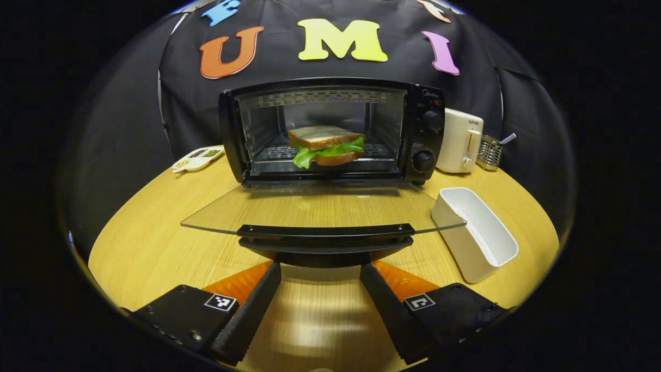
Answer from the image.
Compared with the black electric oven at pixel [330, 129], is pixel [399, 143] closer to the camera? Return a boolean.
true
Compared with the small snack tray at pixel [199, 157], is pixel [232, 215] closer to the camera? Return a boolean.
true
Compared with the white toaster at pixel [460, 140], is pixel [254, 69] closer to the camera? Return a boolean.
false
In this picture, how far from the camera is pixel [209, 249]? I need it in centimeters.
17
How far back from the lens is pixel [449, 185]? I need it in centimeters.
29
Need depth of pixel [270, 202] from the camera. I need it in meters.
0.26
